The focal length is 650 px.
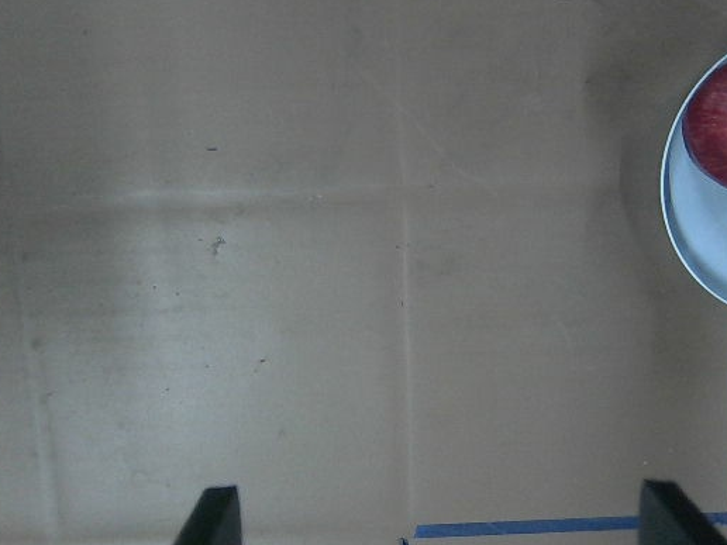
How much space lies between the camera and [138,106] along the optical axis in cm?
41.3

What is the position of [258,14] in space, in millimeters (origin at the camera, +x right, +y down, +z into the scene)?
(-64, -158, 401)

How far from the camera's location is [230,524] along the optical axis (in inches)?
5.50

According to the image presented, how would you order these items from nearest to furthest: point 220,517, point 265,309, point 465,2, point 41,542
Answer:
point 220,517
point 465,2
point 265,309
point 41,542

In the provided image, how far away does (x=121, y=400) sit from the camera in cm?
44.9

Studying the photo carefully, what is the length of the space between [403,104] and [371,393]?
0.630 feet

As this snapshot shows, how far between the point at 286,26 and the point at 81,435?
1.001 ft

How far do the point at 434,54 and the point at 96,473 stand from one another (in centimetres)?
36.1

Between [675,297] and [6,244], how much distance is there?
0.440 metres

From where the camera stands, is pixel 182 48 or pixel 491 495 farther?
pixel 491 495

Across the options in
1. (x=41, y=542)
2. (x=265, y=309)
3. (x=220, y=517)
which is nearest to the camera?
(x=220, y=517)

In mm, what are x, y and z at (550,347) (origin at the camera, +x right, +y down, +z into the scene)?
(126, 50, 436)

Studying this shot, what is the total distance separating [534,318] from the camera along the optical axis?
1.420ft

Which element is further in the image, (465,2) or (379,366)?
(379,366)

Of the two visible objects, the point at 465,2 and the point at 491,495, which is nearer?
the point at 465,2

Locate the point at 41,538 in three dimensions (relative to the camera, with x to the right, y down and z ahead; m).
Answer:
(-0.226, 0.187, 0.468)

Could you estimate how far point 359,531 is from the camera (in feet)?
1.520

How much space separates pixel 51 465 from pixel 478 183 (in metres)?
0.347

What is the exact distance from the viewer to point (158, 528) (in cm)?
46.5

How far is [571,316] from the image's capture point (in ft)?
1.418

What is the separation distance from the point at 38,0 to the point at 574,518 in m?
0.489

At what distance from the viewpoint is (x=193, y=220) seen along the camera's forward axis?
42.6 cm

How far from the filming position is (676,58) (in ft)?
1.313
